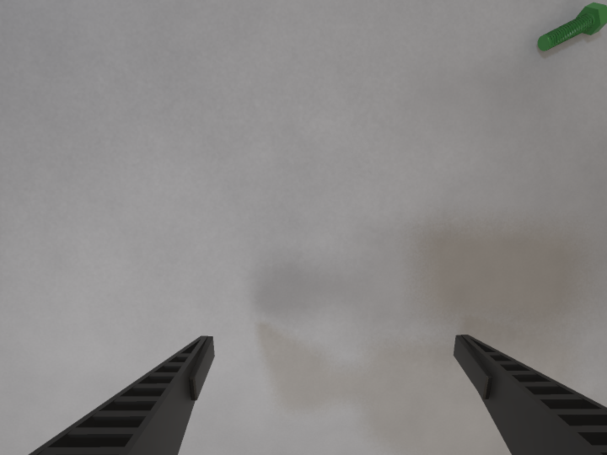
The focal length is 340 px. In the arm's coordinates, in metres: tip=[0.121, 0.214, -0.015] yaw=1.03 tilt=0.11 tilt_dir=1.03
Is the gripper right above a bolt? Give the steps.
Bolt: at (580, 24)
Where the gripper would land: (318, 297)
Offset right in the image ≈ 0.097 m
Offset up in the image ≈ 0.109 m
Image right, in the arm's axes = (cos(yaw), sin(yaw)) = (cos(1.03), sin(1.03)) = (0.515, 0.857)
Image up, in the arm's axes = (-sin(yaw), cos(yaw)) = (-0.857, 0.515)
Move = offset right · image right + offset up · image up = 0.097 · (0.515, 0.857) + 0.109 · (-0.857, 0.515) = (-0.043, 0.139) m
Target = tip + move = (0.121, 0.214) + (-0.043, 0.139) = (0.078, 0.353) m
Length of the move = √((-0.043)² + 0.139²) = 0.145 m
Lined up (within 0.02 m)? 0.145 ≥ 0.02, so no
